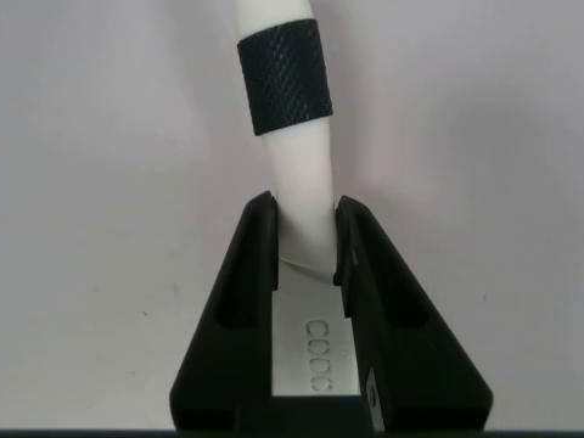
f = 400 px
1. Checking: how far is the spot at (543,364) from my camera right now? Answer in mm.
157 mm
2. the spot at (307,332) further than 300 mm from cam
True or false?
false
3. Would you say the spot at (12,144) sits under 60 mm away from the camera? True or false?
false
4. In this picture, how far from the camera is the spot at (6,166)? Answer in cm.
15.5 cm
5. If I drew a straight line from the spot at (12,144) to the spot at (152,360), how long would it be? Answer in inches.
4.1 in
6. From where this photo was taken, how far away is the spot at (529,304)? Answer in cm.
15.6 cm
